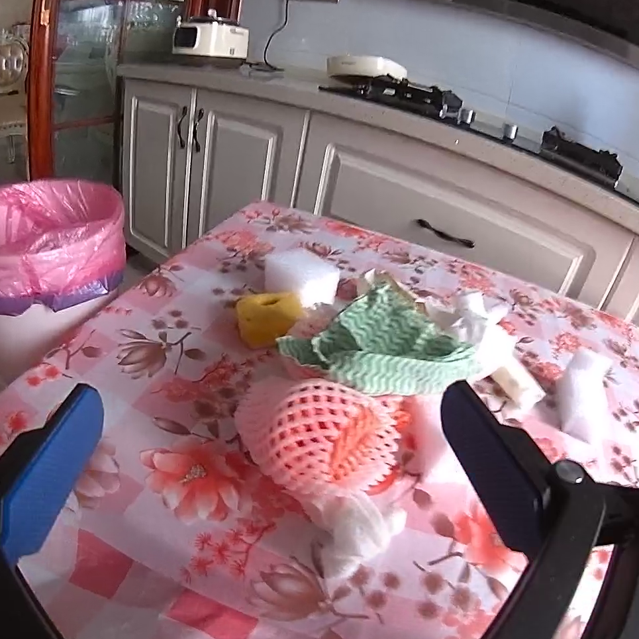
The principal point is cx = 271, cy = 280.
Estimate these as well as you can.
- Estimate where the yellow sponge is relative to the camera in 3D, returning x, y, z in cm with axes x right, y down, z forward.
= (-0.8, 4.3, 39.7)
